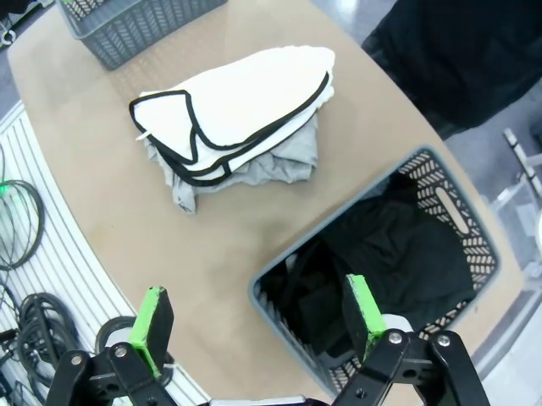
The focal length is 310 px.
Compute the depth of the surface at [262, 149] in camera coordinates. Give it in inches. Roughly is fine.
17 inches

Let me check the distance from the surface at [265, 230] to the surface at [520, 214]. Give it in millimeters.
1743 millimeters

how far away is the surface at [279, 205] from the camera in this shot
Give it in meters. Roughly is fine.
0.47 meters

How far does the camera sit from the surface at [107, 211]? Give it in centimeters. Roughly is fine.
46 centimeters

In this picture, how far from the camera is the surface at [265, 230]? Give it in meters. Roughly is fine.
0.47 meters

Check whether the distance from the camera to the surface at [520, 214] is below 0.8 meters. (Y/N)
N

